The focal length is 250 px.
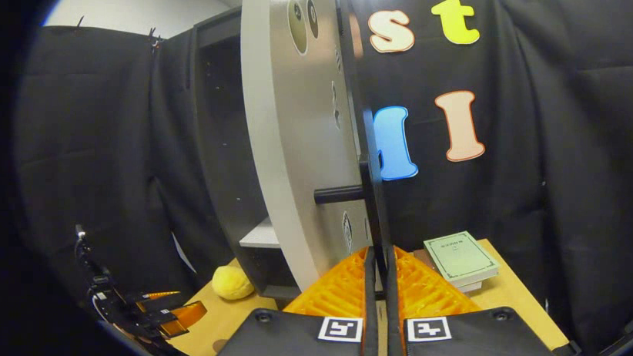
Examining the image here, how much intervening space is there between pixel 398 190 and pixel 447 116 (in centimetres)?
37.7

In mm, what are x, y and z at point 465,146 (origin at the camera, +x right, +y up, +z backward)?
(566, 130, -810)

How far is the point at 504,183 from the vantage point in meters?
0.771

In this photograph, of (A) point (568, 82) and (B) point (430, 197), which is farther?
(B) point (430, 197)

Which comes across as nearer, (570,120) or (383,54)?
(570,120)

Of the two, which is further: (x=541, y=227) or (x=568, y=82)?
(x=541, y=227)

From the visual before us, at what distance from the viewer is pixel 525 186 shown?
69.5cm

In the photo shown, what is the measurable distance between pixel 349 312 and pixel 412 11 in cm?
110.6

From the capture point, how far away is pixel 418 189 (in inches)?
34.83

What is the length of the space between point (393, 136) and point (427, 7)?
66.3cm

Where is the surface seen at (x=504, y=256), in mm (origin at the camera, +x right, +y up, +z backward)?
(803, -450, -828)

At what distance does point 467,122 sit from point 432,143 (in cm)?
17.4

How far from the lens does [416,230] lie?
922mm

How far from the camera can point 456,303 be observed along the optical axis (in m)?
0.071

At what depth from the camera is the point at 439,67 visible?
770 millimetres

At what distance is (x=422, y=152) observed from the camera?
85.3cm

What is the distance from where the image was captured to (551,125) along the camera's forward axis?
0.538 meters

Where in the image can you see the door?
[286,135]
